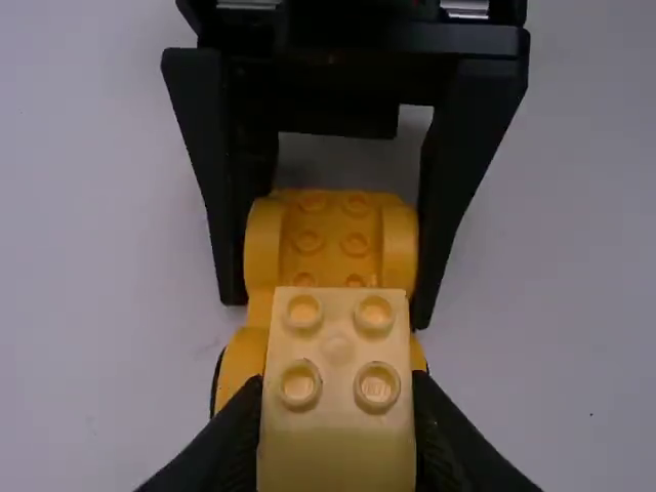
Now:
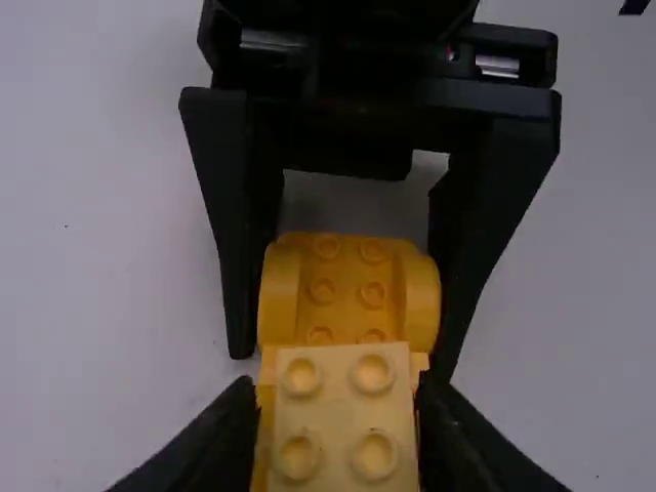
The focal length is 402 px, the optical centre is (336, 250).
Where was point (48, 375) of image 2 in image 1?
[67, 329]
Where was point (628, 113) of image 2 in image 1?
[640, 63]
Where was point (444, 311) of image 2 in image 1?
[427, 258]
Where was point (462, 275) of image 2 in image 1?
[442, 222]
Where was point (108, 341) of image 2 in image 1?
[118, 299]
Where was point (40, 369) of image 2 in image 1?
[59, 324]
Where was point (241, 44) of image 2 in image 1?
[217, 5]
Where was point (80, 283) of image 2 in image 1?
[92, 248]
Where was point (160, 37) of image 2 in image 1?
[161, 15]
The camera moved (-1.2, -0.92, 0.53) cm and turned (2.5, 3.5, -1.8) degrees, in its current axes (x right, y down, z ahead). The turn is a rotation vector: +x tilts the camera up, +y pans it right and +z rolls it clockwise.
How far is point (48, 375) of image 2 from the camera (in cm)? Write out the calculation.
Same point in image 1: (67, 329)
Lens distortion: small
Without the rotation = (67, 329) rotated by (-2.5, -3.5, 1.8) degrees = (24, 342)
Parallax in y = 342 - 375 = -33 px
Pixels from centre = 342 - 250 = 92 px
Depth = (focal length * move down - pixels from centre * move ahead) / parallax = (402 * (-0.92) - 92 * 0.53) / (-33) = (-369.84 - 48.76) / (-33) = -418.6 / (-33) = 12.7 cm
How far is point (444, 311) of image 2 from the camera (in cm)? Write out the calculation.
Same point in image 1: (427, 258)
Lens distortion: small
Without the rotation = (427, 258) rotated by (-2.5, -3.5, 1.8) degrees = (401, 278)
Parallax in x = 401 - 444 = -43 px
Pixels from centre = 401 - 336 = 65 px
Depth = (focal length * move right - pixels from centre * move ahead) / parallax = (402 * (-1.2) - 65 * 0.53) / (-43) = (-482.4 - 34.45) / (-43) = -516.85 / (-43) = 12.0 cm
